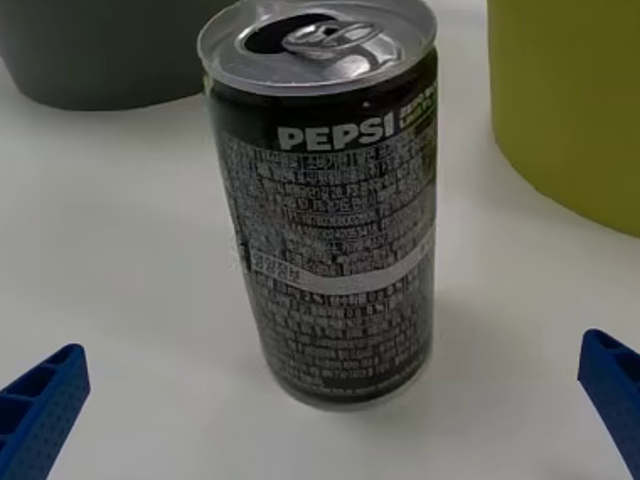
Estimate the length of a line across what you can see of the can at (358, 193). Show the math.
Real span ≈ 4.9 cm
Opposite edges: (228, 200), (435, 190)
Apparent span = √((435 − 228)² + (200 − 190)²) = 207 px
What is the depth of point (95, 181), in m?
0.285
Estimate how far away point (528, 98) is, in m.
0.238
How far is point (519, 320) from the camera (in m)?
0.206
